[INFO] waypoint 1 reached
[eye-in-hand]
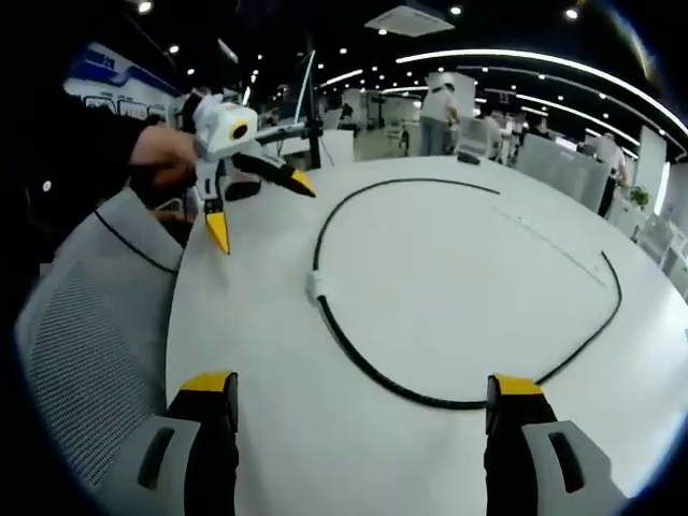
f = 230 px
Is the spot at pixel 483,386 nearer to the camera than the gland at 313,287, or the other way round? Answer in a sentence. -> The spot at pixel 483,386 is closest.
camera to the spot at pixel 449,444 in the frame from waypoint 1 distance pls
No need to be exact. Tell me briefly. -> 105 mm.
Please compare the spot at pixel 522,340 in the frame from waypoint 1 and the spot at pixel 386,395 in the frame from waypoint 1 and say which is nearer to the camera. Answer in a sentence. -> That's the spot at pixel 386,395 in the frame from waypoint 1.
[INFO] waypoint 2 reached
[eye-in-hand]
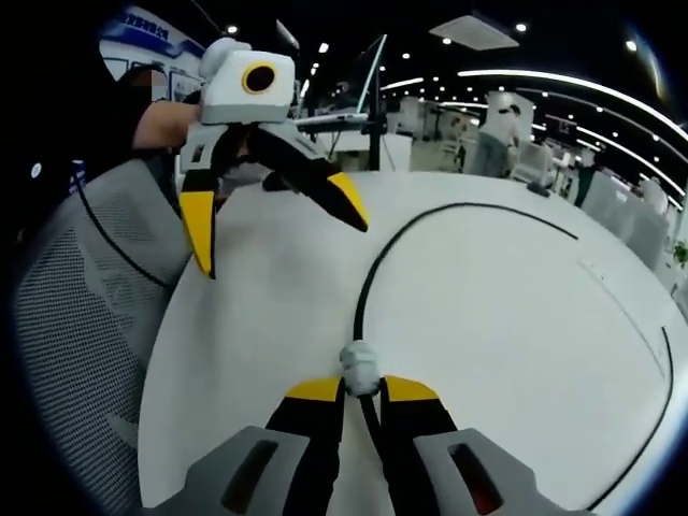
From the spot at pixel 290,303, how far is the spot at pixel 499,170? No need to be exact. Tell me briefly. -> approx 3369 mm
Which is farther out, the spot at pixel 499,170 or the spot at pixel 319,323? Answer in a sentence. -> The spot at pixel 499,170 is the farther one.
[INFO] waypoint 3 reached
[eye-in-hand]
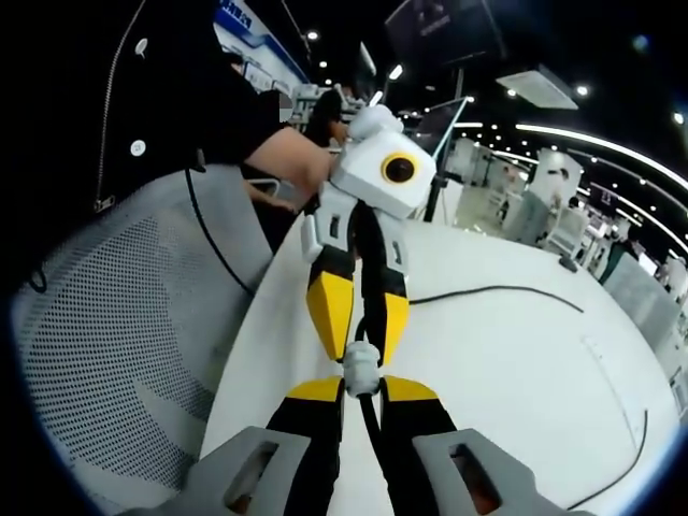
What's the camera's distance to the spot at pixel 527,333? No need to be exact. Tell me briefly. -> About 264 mm.
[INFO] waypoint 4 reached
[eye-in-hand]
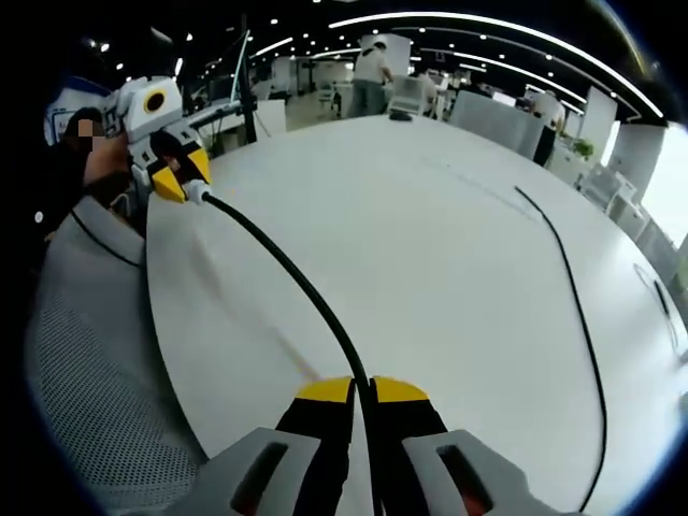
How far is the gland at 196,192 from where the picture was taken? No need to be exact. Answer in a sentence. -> That's 157 mm.
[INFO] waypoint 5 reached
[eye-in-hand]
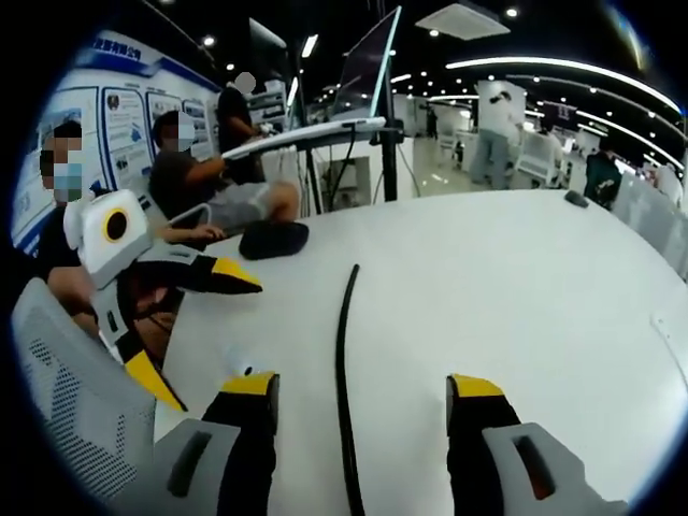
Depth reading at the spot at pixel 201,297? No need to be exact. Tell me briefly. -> 225 mm.
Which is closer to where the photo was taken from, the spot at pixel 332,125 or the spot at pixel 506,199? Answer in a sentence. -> The spot at pixel 332,125 sits closer.
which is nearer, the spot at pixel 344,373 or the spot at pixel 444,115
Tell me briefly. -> The spot at pixel 344,373, I think.
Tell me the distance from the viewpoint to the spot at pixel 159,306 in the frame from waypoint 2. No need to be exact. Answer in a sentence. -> It's 177 mm away.
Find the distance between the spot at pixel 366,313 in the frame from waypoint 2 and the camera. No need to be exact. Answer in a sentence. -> That's 178 mm.
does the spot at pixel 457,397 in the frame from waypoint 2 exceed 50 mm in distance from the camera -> yep
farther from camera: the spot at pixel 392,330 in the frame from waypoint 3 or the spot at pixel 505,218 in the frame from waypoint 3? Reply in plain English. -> Probably the spot at pixel 505,218 in the frame from waypoint 3.
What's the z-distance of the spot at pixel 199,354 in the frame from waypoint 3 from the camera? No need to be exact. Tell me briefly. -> Looks like 172 mm.
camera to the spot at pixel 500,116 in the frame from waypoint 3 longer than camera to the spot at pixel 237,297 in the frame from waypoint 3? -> yep
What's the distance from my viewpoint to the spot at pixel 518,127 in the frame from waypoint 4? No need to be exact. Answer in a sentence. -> I'd say 642 mm.
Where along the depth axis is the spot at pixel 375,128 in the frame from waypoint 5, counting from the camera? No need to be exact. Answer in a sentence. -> The spot at pixel 375,128 in the frame from waypoint 5 sits about 332 mm away.
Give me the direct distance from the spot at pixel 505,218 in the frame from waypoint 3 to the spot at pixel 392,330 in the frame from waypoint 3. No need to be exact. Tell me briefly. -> Best guess: 4482 mm.
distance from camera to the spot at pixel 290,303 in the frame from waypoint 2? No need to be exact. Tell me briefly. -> 185 mm from the camera.
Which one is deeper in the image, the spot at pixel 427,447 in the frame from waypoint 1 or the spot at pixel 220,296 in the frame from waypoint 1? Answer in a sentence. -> The spot at pixel 220,296 in the frame from waypoint 1, it's more distant.
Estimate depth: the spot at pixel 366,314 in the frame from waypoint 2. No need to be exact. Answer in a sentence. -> That's 177 mm.
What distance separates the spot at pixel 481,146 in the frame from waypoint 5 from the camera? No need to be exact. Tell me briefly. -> Estimated at 2424 mm.
